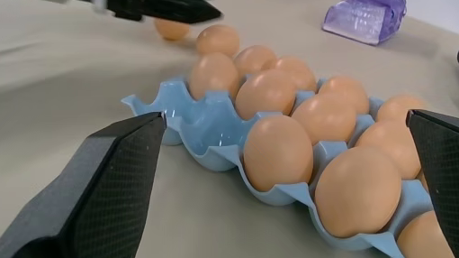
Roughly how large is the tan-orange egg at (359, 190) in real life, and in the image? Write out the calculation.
Real size ≈ 4.5 cm
Opposite edges: (315, 198), (400, 184)
Size in the image = √((400 - 315)² + (198 - 184)²) = 86 px
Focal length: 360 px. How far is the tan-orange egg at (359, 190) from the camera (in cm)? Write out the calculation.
Distance from the camera = focal length × real size / size in the image = 360 × 4.5 / 86 = 18.8 cm
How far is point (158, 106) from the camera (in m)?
0.26
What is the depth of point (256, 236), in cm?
19.5
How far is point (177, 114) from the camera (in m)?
0.26
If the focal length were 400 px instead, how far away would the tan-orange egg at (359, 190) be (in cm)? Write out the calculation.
Distance from the camera = focal length × real size / size in the image = 400 × 4.5 / 86 = 20.9 cm
